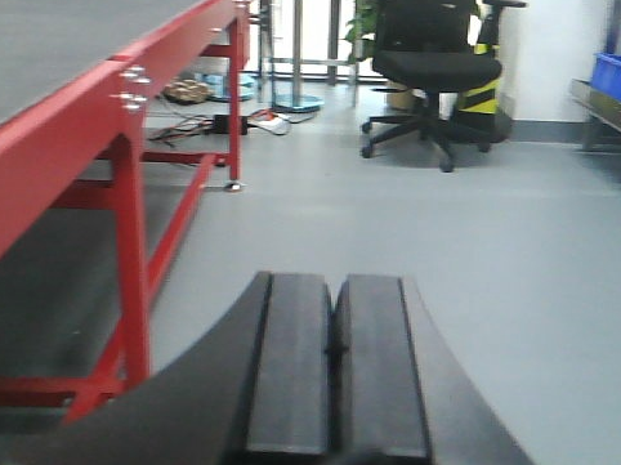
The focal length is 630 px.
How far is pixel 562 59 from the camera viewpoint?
2.997 meters

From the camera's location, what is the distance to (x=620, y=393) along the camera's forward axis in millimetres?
1493

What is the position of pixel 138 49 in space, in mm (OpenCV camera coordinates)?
(-278, -296, 1010)

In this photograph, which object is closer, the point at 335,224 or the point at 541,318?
the point at 541,318

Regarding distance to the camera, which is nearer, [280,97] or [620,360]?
[620,360]

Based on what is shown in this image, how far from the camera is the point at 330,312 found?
0.377 ft

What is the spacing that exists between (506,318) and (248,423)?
1763mm

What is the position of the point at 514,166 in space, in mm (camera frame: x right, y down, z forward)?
(918, -296, 2816)

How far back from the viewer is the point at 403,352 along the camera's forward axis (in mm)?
101

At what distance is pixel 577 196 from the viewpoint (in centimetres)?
252.6

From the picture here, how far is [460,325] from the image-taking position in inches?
67.62

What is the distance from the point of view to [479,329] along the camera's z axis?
1.702m

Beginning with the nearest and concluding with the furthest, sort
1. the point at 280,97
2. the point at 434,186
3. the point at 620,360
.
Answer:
the point at 620,360 < the point at 434,186 < the point at 280,97

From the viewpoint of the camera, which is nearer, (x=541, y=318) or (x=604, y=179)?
(x=541, y=318)

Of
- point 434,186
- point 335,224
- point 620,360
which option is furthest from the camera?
point 434,186

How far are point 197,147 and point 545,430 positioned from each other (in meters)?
2.047

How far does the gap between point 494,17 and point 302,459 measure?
3013 mm

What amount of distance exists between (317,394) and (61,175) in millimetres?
582

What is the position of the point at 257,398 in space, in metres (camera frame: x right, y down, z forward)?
(-0.007, 0.023, 0.091)

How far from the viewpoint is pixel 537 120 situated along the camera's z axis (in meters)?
3.131

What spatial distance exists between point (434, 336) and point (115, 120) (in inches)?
28.59

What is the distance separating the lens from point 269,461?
0.082 metres

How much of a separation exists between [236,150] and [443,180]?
0.885 metres
